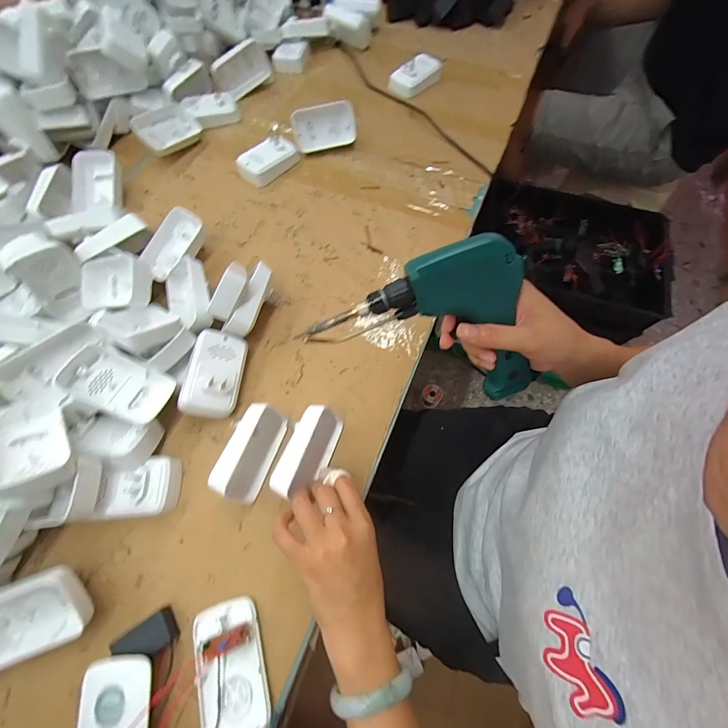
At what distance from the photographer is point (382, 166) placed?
0.558 m

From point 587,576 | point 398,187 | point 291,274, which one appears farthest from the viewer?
point 398,187

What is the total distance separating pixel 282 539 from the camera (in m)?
0.290

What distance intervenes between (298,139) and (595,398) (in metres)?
0.567

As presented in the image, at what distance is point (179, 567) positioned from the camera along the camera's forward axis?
33.5cm

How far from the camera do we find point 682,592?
167 mm

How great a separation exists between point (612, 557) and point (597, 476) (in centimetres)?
5.3

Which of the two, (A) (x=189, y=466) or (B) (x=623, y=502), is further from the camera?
(A) (x=189, y=466)

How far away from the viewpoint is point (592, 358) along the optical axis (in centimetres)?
31.1

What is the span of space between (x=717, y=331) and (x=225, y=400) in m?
0.426

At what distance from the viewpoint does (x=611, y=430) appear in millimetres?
248

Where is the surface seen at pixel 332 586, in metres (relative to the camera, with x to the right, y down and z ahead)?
(-0.025, 0.179, 0.278)

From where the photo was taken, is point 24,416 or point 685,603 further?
point 24,416

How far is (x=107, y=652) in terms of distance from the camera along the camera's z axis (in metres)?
0.300

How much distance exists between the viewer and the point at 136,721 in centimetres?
25.8

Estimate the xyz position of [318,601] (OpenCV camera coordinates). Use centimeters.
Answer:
(-3.7, 19.3, 28.0)

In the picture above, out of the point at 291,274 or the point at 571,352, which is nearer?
the point at 571,352

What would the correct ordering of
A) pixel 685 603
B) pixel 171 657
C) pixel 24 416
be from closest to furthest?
pixel 685 603
pixel 171 657
pixel 24 416

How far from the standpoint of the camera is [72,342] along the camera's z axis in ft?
1.213

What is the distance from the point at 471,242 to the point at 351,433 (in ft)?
0.755

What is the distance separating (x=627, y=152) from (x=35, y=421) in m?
1.298

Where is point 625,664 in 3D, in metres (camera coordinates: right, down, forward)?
(0.134, 0.154, 0.177)

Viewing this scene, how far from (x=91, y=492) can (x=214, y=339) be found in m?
0.187
